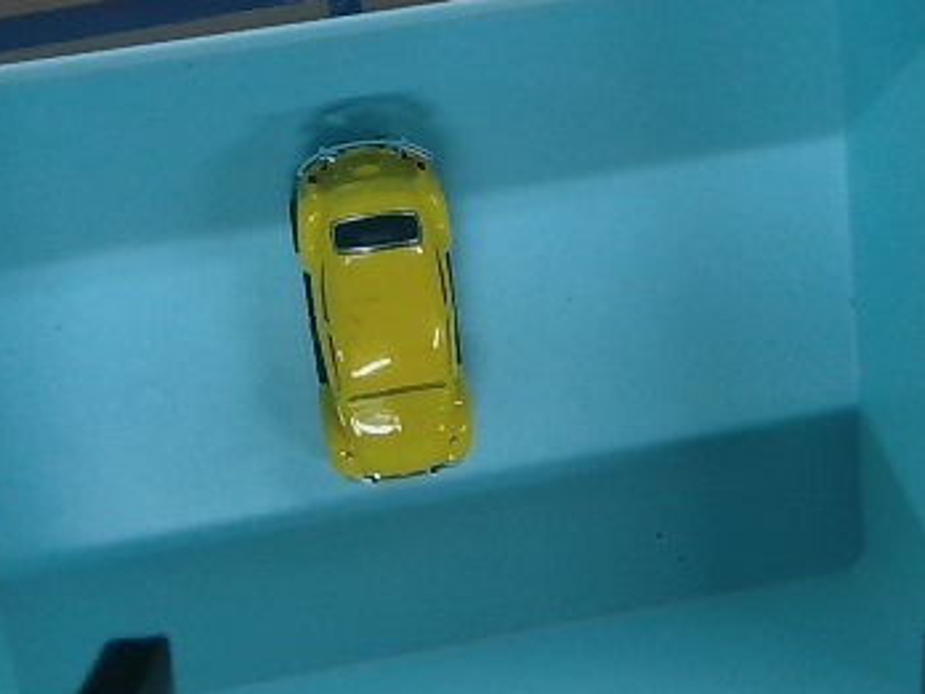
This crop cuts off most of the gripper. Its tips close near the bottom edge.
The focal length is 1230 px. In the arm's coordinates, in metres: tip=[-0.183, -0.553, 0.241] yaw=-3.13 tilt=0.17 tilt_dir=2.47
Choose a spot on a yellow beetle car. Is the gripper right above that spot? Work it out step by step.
Yellow beetle car: pixel (370, 214)
Spot straight below the gripper: (401, 278)
Offset right in the picture ≈ -0.008 m
Offset up in the picture ≈ 0.019 m
Picture right, in the arm's axes = (cos(yaw), sin(yaw)) = (cos(-3.13), sin(-3.13)) = (-1.000, -0.012)
Picture up, in the arm's axes = (-sin(yaw), cos(yaw)) = (0.012, -1.000)
Move = offset right · picture right + offset up · picture up = -0.008 · (-1.000, -0.012) + 0.019 · (0.012, -1.000) = (0.008, -0.019) m
Goal = tip + move = (-0.183, -0.553) + (0.008, -0.019) = (-0.175, -0.572) m
Length of the move = √(0.008² + (-0.019)²) = 0.021 m
Lined up (within 0.02 m)? 0.021 ≥ 0.02, so no
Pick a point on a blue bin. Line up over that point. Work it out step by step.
Blue bin: pixel (748, 184)
Spot straight below the gripper: (401, 278)
Offset right in the picture ≈ 0.117 m
Offset up in the picture ≈ 0.017 m
Picture right, in the arm's axes = (cos(yaw), sin(yaw)) = (cos(-3.13), sin(-3.13)) = (-1.000, -0.012)
Picture up, in the arm's axes = (-sin(yaw), cos(yaw)) = (0.012, -1.000)
Move = offset right · picture right + offset up · picture up = 0.117 · (-1.000, -0.012) + 0.017 · (0.012, -1.000) = (-0.117, -0.018) m
Goal = tip + move = (-0.183, -0.553) + (-0.117, -0.018) = (-0.300, -0.571) m
Length of the move = √((-0.117)² + (-0.018)²) = 0.118 m
Lined up already (within 0.02 m)? 0.118 ≥ 0.02, so no
